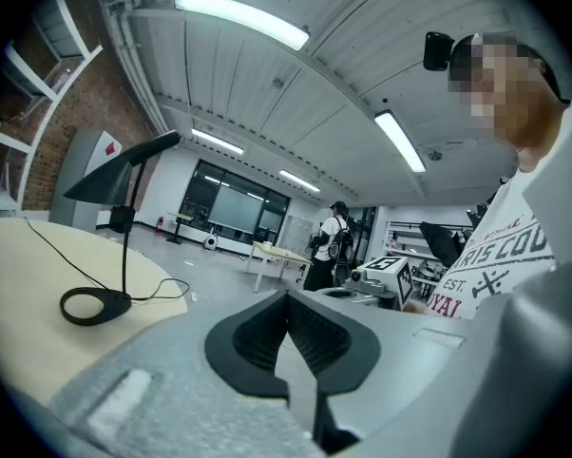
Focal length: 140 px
Which is nearer in depth, the spot at pixel (304, 201) or the spot at pixel (223, 92)?
The spot at pixel (223, 92).
Which is nearer in depth, the spot at pixel (313, 179) or the spot at pixel (363, 176)?
The spot at pixel (363, 176).
Which is nearer in depth, the spot at pixel (407, 157) or the spot at pixel (368, 200)?
The spot at pixel (407, 157).
Could you estimate how far the spot at pixel (279, 268) is from the camera? Give it in cm.
430 centimetres.
From the spot at pixel (223, 92), how far is the spot at pixel (313, 179)? Give it in cm.
283 centimetres.
Kindly provide the distance between the spot at pixel (407, 157) and the spot at pixel (368, 200). Give it in cm.
234 centimetres.
